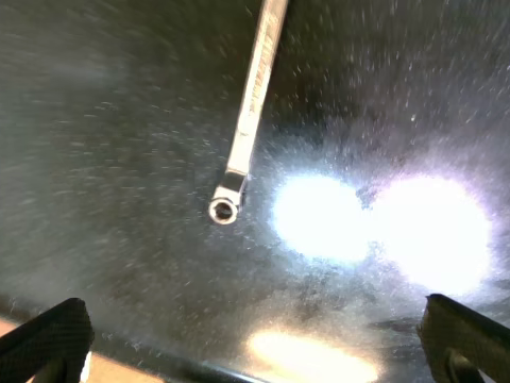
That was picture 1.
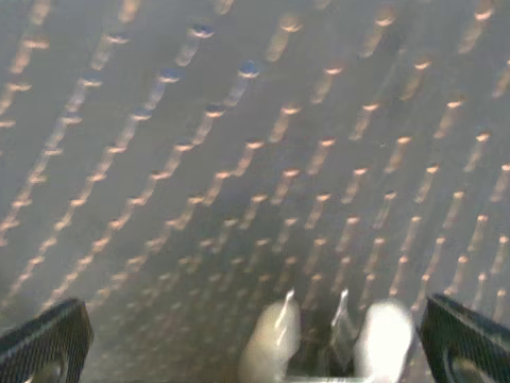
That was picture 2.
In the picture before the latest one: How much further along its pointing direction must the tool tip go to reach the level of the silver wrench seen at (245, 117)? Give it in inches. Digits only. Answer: 5.5
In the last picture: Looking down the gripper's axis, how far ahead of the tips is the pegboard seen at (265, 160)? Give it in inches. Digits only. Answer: 2.0
